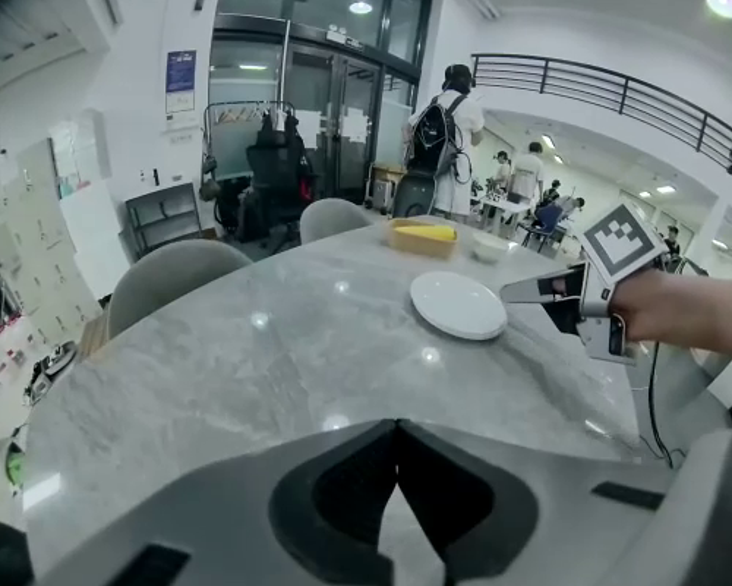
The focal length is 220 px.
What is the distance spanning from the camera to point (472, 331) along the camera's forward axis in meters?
0.277

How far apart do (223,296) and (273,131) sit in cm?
244.8

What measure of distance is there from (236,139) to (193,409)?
3146 mm

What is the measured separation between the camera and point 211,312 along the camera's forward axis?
0.294m

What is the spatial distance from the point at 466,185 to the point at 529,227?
210.5cm

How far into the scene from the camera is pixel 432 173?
51.82 inches

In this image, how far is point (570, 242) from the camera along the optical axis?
137.42 inches

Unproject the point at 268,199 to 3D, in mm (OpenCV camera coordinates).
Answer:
(-889, -850, 1893)

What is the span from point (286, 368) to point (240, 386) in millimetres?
52

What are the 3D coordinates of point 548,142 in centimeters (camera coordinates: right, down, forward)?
(366.0, -326.6, 324.7)

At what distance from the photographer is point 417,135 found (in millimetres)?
1305

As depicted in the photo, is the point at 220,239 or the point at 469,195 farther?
the point at 220,239

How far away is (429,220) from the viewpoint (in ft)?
2.517

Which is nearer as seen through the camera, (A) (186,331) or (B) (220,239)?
(A) (186,331)

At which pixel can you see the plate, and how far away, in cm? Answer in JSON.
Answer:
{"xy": [458, 303], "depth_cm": 33.5}

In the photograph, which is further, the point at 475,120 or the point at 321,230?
the point at 475,120

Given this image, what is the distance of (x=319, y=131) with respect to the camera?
2922 mm

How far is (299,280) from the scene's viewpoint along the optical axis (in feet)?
1.219
